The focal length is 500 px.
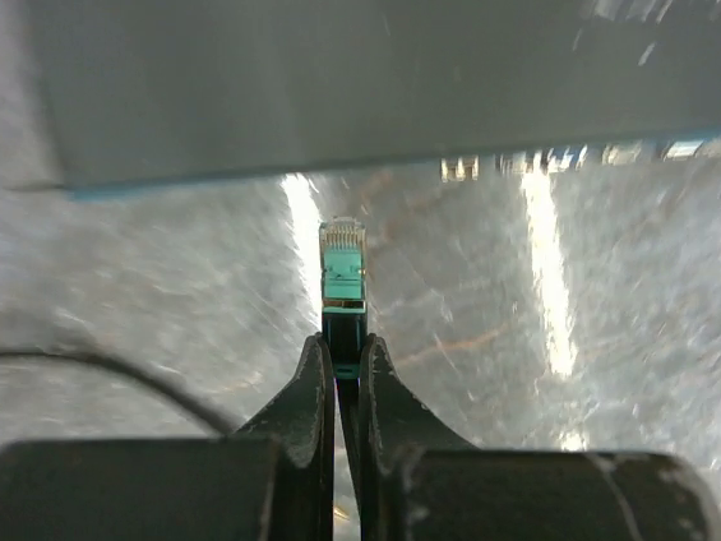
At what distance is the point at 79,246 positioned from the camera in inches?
9.00

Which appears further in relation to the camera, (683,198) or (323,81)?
(683,198)

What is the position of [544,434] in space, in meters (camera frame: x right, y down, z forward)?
(0.096, 0.086, 0.258)

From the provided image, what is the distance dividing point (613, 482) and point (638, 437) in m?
0.271

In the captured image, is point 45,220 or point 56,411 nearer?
point 45,220

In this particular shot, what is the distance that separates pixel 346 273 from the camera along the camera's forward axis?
0.127 meters

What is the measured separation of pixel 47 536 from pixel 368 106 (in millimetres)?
158

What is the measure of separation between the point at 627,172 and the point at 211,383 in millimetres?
218

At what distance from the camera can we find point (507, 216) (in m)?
0.224

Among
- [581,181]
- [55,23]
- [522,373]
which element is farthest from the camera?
[522,373]

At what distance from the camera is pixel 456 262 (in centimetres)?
23.0

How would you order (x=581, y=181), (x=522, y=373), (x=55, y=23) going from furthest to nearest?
(x=522, y=373) > (x=581, y=181) > (x=55, y=23)

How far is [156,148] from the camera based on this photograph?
17.3 centimetres

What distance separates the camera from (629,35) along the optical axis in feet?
0.533

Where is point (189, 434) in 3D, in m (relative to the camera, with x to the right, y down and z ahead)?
(-0.090, 0.086, 0.259)

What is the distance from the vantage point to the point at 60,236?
0.227 metres

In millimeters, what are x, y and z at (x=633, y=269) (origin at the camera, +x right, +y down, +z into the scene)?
(127, 0, 231)

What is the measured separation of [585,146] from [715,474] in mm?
211

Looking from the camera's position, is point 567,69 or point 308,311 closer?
point 567,69

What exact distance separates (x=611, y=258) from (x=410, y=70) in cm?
13.2

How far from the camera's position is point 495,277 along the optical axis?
0.762 feet

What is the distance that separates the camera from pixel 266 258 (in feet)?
0.754

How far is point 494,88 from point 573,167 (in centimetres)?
7.1
